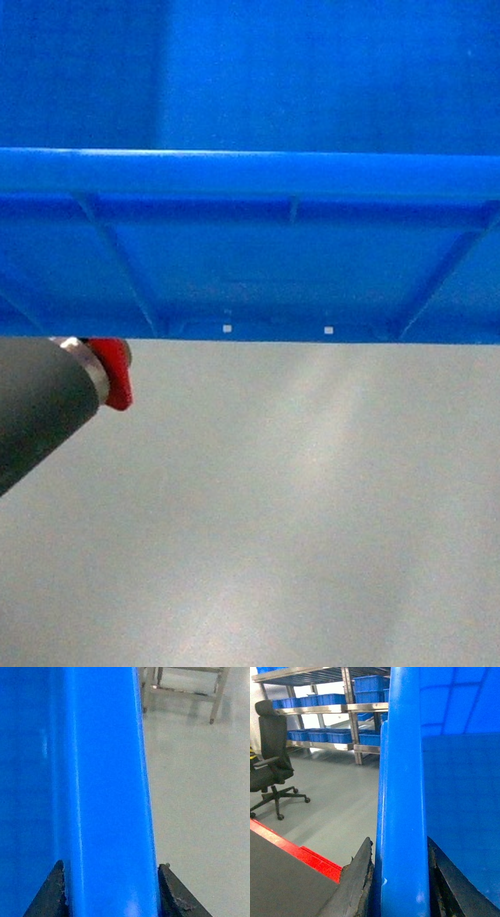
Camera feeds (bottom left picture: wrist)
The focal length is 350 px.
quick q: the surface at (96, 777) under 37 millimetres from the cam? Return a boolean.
false
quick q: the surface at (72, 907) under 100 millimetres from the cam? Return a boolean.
true
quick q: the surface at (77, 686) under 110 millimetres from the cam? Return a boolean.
true
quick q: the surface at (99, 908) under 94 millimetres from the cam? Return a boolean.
true
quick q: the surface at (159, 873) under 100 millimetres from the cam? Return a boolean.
true
